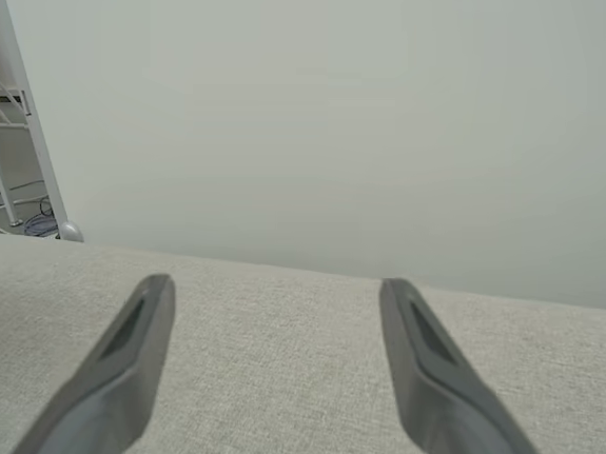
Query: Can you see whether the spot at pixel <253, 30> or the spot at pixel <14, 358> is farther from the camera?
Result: The spot at pixel <253, 30>
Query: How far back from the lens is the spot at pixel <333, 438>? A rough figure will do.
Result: About 10 inches
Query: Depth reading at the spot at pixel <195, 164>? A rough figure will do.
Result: About 27 inches
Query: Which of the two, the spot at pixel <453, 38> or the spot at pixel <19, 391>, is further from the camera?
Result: The spot at pixel <453, 38>
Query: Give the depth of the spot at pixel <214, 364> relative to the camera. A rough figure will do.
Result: About 12 inches
